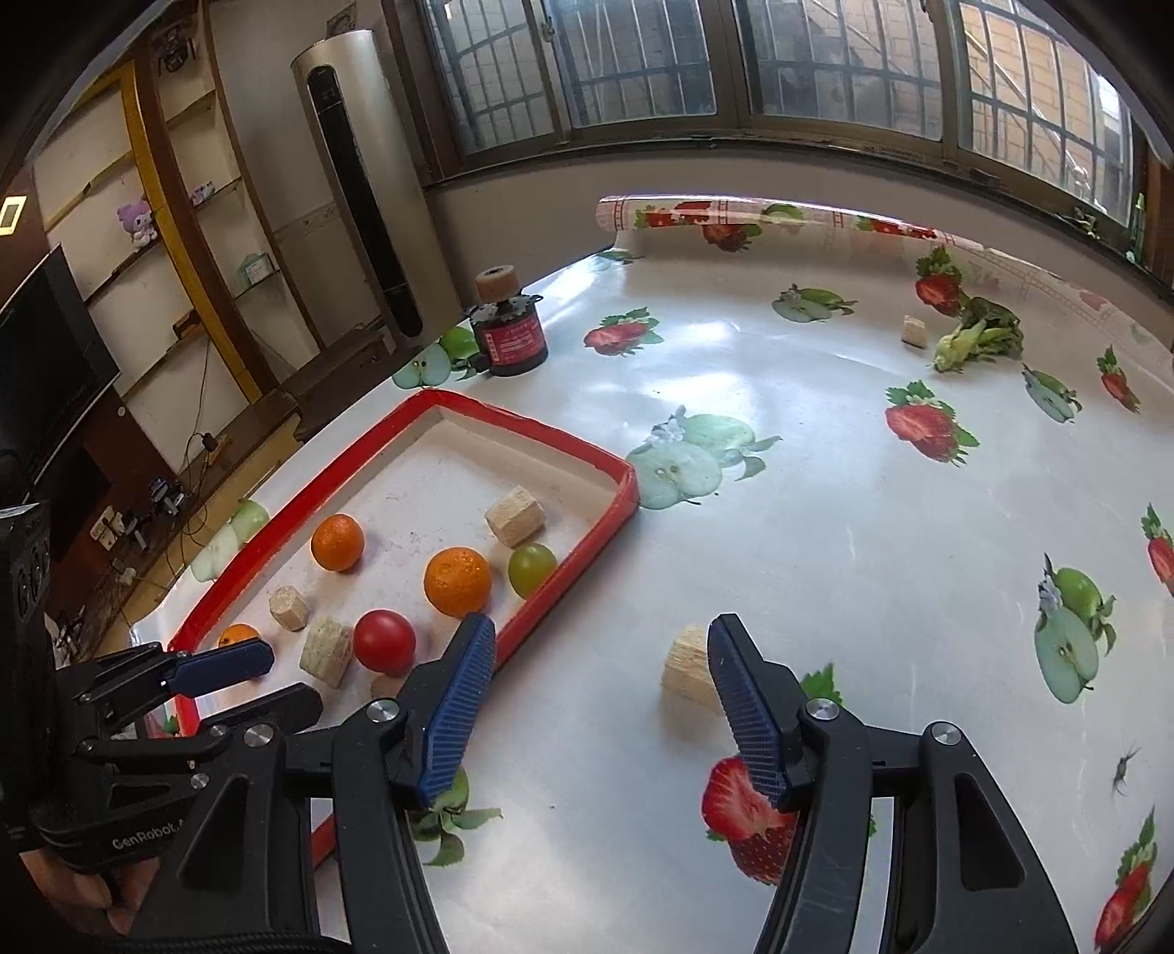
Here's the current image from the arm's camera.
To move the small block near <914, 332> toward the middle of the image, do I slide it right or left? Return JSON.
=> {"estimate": "left"}
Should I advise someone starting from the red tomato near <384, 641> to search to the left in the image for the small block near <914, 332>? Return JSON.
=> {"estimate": "no"}
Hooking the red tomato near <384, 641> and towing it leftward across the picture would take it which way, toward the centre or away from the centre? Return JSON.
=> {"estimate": "away from the centre"}
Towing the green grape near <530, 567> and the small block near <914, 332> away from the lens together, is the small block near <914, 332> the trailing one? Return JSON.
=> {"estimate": "no"}
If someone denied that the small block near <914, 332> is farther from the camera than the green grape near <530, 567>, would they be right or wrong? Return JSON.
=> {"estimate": "wrong"}
